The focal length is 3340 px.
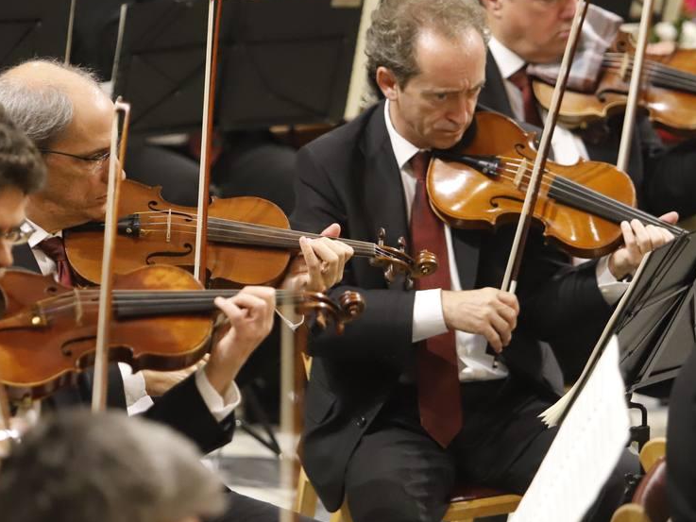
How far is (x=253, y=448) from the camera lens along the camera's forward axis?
10.3m

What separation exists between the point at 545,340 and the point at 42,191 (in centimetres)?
159

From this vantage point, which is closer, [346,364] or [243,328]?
[243,328]

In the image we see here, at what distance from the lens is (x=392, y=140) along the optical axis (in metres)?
7.55

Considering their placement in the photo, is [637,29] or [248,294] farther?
[637,29]

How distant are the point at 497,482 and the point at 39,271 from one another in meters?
1.36

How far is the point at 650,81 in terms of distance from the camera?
9.23 m

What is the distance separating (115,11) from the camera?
430 inches

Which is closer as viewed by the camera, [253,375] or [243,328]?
[243,328]

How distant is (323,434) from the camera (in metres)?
7.37

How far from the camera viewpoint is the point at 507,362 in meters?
7.52

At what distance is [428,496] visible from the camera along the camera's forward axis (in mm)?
7004

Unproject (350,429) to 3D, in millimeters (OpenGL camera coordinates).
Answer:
(6, -366, -7289)

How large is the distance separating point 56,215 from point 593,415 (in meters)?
2.27

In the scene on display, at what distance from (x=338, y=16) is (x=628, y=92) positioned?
4.13ft

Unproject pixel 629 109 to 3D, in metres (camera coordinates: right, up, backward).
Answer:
(0.72, 0.39, -8.52)

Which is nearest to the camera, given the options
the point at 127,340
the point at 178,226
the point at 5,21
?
the point at 127,340

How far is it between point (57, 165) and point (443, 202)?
1154mm

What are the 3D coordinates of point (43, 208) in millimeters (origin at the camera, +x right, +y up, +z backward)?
(-594, 103, -6529)

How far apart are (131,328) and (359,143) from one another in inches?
69.6

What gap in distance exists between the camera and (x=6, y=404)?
5.27 m

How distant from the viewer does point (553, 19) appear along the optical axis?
9026 millimetres

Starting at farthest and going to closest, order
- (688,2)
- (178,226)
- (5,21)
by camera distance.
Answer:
(688,2)
(5,21)
(178,226)
